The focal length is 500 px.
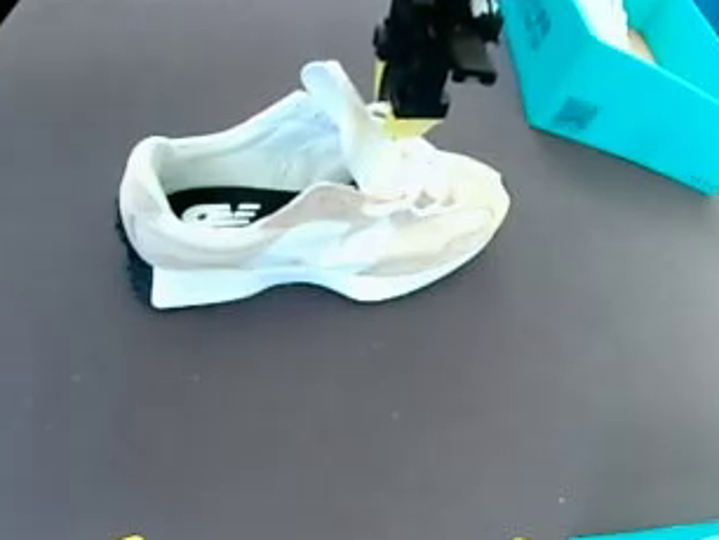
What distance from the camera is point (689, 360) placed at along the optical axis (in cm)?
42.3

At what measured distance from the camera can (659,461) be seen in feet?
1.21

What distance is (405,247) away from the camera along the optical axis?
0.34 metres

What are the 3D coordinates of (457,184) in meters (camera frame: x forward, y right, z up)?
(0.358, 0.071, 0.065)

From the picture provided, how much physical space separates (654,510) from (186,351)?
417mm

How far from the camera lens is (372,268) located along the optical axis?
13.52 inches

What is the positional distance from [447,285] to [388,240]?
0.09 meters

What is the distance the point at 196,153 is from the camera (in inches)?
12.24

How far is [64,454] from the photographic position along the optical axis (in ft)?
0.92

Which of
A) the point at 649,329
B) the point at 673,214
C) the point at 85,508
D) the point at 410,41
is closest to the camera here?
the point at 410,41

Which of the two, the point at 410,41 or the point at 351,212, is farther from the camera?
the point at 351,212

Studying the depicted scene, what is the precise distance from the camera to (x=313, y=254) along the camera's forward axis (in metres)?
0.32

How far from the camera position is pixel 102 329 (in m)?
0.33

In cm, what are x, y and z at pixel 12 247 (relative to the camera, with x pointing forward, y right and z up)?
(33.9, -28.4, 3.3)

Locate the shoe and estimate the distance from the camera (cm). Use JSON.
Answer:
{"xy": [320, 214], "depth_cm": 29.2}

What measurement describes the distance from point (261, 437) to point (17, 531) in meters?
0.20

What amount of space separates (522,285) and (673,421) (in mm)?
202

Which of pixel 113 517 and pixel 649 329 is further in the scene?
pixel 649 329
